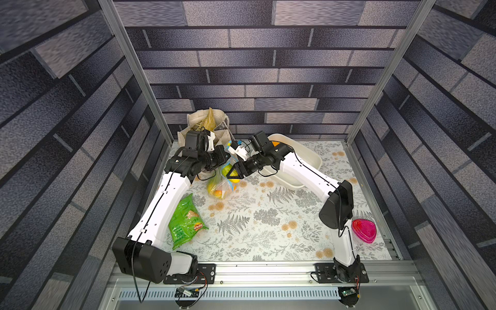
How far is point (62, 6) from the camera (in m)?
0.546
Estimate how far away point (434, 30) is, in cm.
69.1
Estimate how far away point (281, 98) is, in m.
1.047
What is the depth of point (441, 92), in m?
0.661
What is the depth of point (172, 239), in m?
0.791
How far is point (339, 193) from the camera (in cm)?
56.9
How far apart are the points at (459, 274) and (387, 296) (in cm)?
24.4
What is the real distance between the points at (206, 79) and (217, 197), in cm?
59.2
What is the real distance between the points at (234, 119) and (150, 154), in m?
0.523
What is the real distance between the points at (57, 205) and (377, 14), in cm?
129.3
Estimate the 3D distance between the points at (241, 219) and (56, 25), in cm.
92.0
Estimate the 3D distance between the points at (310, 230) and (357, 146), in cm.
66.8
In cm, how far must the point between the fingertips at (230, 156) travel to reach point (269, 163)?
20.5
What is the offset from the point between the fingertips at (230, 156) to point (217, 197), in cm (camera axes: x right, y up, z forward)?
-6.7, -18.5, 7.7
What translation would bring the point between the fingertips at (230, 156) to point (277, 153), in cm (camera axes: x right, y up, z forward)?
17.1, 0.7, -15.3
